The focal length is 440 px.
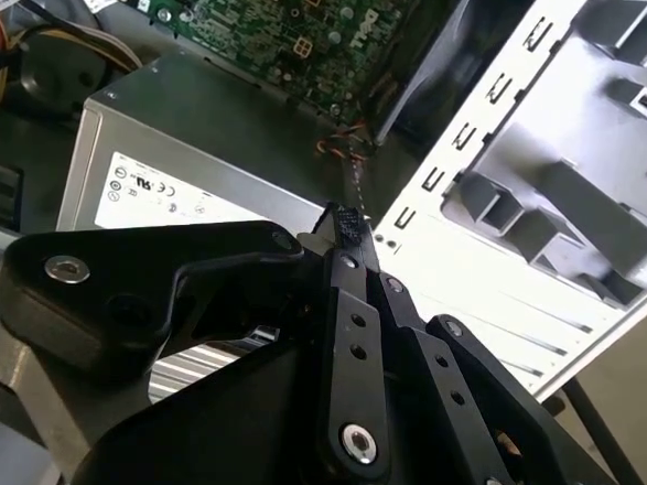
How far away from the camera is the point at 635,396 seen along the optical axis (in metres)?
1.84

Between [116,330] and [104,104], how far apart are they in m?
0.16

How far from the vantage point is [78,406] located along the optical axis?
0.06 m

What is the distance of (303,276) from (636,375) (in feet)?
7.12

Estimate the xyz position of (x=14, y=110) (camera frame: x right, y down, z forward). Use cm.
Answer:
(-23.2, -9.9, 32.9)

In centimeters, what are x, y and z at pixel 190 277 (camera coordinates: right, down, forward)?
(-2.6, 0.7, 8.5)

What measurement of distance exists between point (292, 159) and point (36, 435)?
19.6 cm

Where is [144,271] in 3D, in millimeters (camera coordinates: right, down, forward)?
(-32, 5, 79)

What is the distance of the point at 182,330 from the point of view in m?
0.09

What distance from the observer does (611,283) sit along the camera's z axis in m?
0.42

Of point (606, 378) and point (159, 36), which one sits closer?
point (159, 36)

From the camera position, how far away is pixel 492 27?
176 millimetres

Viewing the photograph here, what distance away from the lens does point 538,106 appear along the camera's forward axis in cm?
34.1

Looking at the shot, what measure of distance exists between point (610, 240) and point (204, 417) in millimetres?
307

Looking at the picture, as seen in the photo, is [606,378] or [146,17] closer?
[146,17]

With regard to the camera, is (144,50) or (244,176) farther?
(144,50)

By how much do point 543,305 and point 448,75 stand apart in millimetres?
356

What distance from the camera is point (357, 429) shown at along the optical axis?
65mm

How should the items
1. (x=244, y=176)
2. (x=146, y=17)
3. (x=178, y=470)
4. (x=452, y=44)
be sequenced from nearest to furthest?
(x=178, y=470), (x=452, y=44), (x=244, y=176), (x=146, y=17)

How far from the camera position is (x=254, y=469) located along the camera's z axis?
60 mm

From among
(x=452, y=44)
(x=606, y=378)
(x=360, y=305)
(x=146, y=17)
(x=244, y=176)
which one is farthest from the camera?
(x=606, y=378)

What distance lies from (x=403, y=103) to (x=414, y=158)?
0.081 feet

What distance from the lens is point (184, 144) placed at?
199 millimetres
